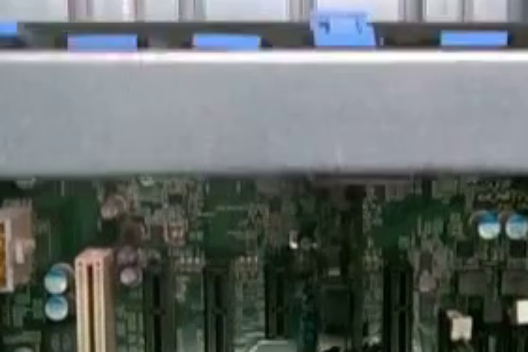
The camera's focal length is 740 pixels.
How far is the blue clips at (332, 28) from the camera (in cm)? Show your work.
True size: about 1.2 cm
Opposite edges: (310, 28), (372, 28)
Size in the image = 372 - 310 = 62 px
Depth = focal length * true size / size in the image = 740 * 1.2 / 62 = 14.3 cm
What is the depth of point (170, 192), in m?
0.25
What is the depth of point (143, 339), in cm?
25.4
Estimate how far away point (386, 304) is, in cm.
25.4
